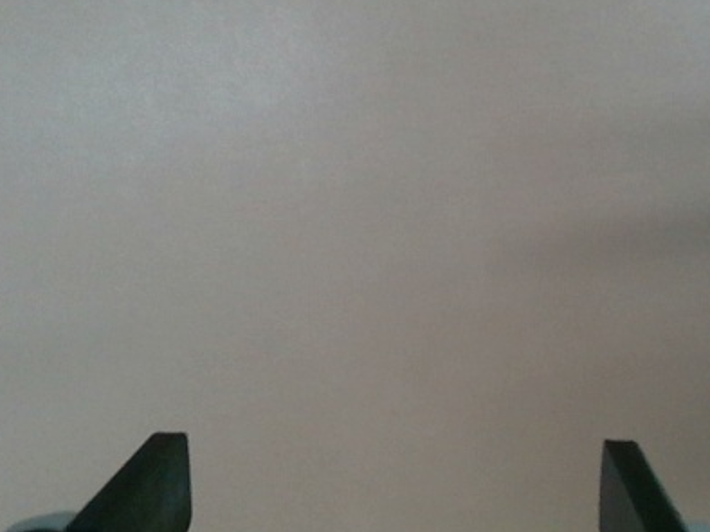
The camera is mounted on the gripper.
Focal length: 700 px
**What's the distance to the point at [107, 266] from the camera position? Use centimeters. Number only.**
63.9

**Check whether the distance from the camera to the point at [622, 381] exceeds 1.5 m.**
no

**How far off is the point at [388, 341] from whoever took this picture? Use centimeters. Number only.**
62.7

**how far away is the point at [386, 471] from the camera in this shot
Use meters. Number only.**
0.656

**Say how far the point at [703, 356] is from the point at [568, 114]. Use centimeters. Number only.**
24.9

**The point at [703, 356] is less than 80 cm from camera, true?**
yes

